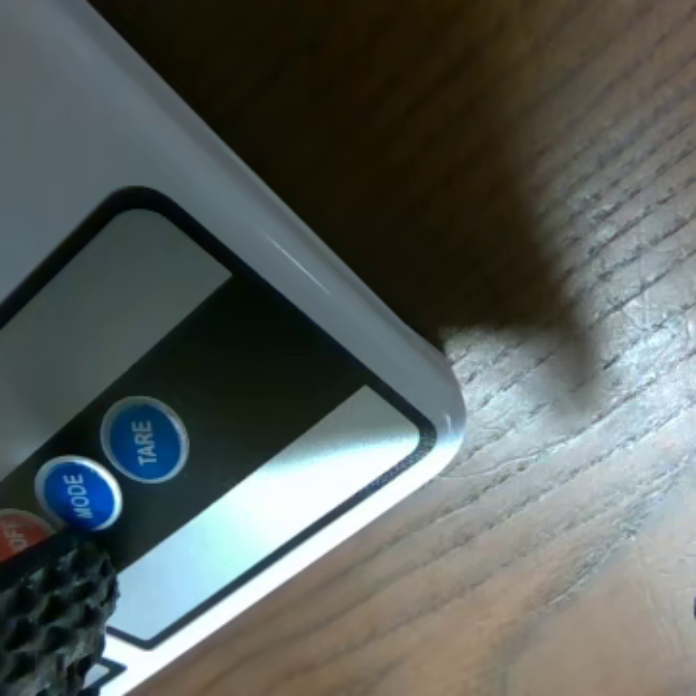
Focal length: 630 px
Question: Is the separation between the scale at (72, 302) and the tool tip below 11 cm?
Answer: yes

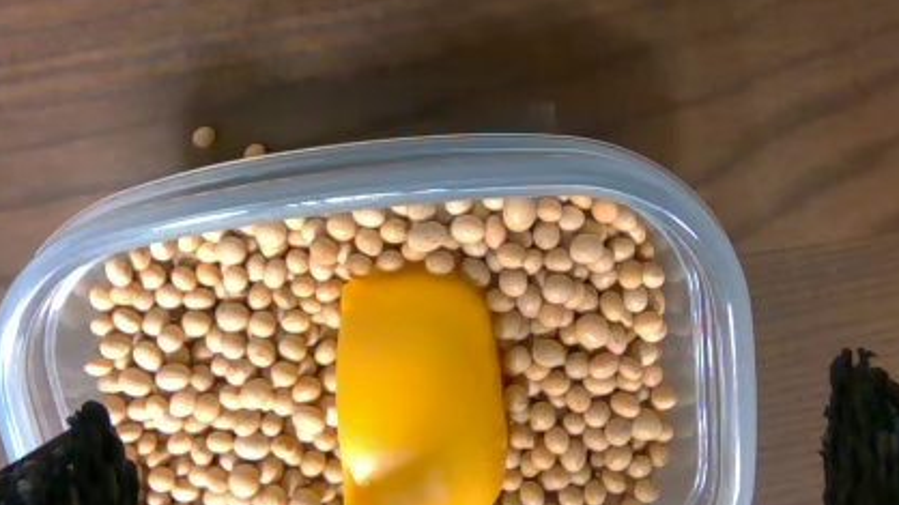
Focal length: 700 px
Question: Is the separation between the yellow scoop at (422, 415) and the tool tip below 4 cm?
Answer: no

